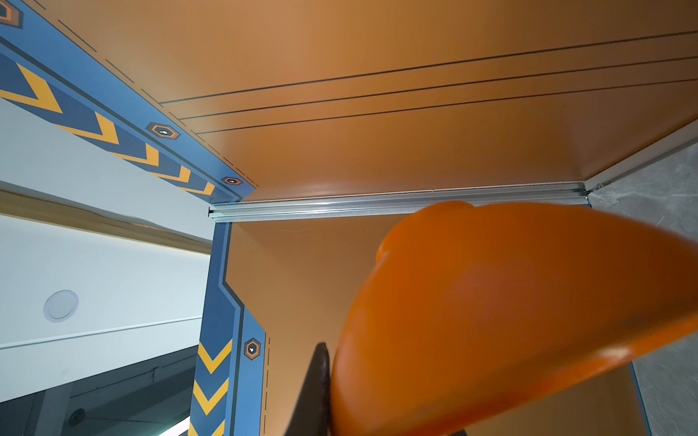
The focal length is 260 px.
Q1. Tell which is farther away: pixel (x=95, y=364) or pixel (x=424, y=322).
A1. Pixel (x=95, y=364)

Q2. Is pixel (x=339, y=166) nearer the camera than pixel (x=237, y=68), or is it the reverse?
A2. Pixel (x=237, y=68)

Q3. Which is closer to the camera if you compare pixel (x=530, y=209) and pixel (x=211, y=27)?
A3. Pixel (x=530, y=209)

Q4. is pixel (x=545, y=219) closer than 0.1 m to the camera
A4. Yes

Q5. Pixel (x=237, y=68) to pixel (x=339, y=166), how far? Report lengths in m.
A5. Roughly 0.27 m

